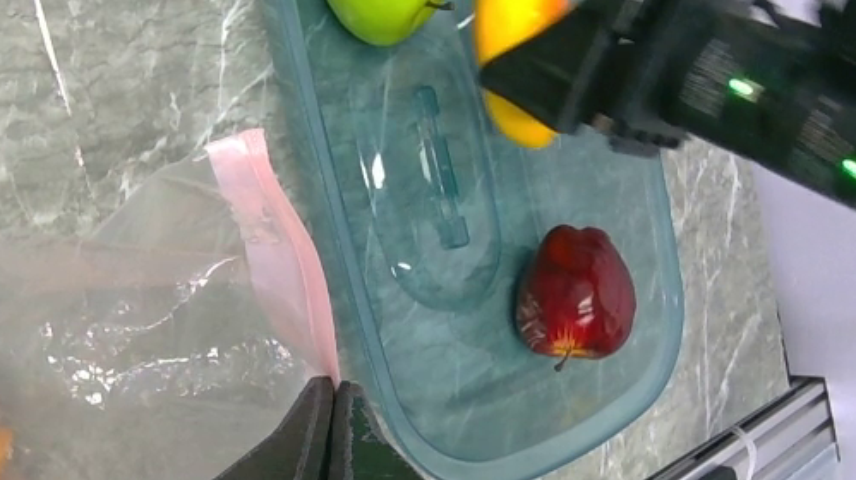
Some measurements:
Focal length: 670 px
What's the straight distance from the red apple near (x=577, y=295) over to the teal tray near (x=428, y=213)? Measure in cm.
About 10.8 cm
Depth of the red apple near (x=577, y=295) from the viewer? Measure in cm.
About 42.0 cm
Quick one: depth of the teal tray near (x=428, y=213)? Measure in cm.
About 43.4 cm
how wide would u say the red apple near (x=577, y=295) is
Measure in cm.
About 7.6 cm
